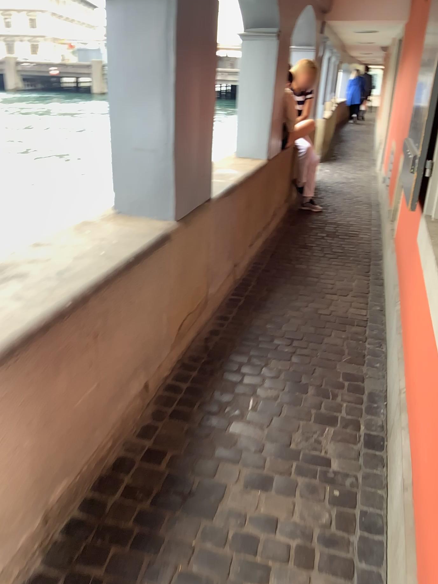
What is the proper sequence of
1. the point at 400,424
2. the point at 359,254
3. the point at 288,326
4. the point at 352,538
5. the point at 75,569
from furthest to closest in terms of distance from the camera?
the point at 359,254 > the point at 288,326 > the point at 400,424 > the point at 352,538 > the point at 75,569

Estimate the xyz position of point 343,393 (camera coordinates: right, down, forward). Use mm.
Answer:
(568, 465, 2332)

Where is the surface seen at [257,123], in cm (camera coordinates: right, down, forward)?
(31, -135, 408)

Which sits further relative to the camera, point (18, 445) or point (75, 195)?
point (75, 195)

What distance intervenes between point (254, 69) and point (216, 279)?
188 cm

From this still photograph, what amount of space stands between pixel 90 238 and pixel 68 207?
23 cm

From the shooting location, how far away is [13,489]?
1319 millimetres

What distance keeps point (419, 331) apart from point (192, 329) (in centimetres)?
121

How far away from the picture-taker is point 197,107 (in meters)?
2.30

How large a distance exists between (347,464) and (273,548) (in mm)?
491

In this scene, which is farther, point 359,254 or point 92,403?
point 359,254

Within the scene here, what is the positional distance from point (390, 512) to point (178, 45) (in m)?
1.91

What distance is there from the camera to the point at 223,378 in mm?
2415

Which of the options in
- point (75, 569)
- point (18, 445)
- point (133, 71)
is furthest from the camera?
point (133, 71)

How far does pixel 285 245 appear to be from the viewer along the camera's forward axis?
440 cm

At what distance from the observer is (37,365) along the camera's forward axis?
1.36 metres

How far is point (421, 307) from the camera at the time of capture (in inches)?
83.3

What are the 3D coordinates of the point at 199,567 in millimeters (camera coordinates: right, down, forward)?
(-55, 790, 1462)

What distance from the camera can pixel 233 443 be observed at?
1979mm

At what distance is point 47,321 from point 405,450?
111 centimetres

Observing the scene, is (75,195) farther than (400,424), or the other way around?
(75,195)

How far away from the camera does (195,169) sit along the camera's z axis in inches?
94.8

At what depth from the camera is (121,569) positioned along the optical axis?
1.45m
